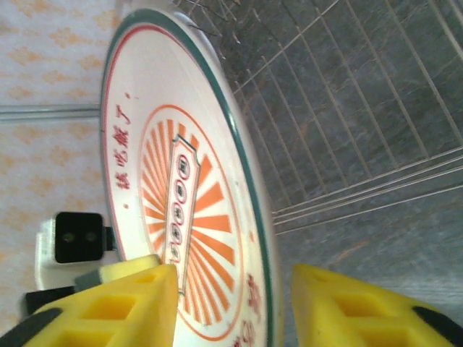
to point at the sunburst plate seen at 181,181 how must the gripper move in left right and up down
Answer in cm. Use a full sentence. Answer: The planar move that aligns the end effector with the sunburst plate seen at 181,181 is 2.5 centimeters left and 1.2 centimeters up.
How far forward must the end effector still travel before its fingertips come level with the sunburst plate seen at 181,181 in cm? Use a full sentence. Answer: Only counting the approach direction, the sunburst plate seen at 181,181 is forward of the fingertip plane by 4.5 centimeters.
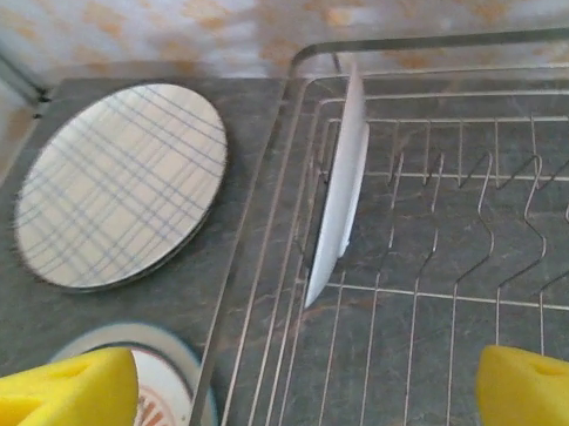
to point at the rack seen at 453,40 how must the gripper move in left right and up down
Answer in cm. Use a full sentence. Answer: The planar move that aligns the end effector with the rack seen at 453,40 is 11.9 centimeters right and 2.5 centimeters up.
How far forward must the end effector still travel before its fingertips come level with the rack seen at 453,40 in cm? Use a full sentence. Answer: Only counting the approach direction, the rack seen at 453,40 is forward of the fingertip plane by 31.8 centimeters.
